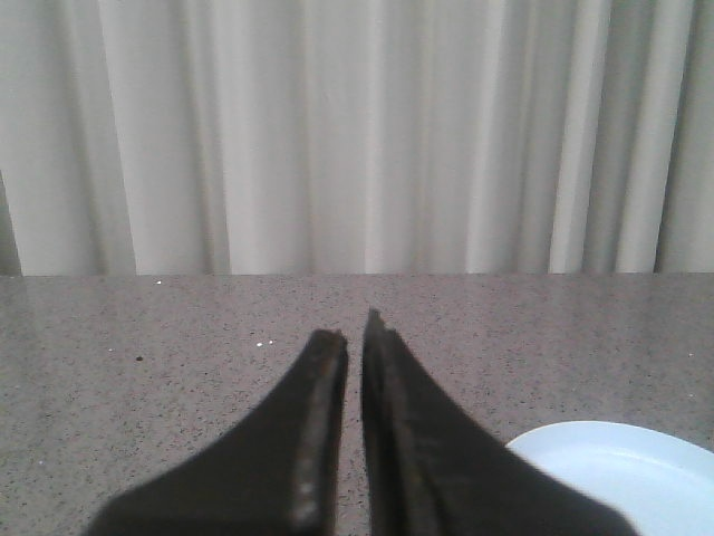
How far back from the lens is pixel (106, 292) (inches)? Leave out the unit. 27.2
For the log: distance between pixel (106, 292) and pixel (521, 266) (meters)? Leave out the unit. 0.538
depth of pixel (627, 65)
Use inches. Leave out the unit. 25.6
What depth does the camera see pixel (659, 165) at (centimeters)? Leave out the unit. 67.3
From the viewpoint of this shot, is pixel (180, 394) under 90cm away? Yep
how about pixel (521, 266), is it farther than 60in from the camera Nope
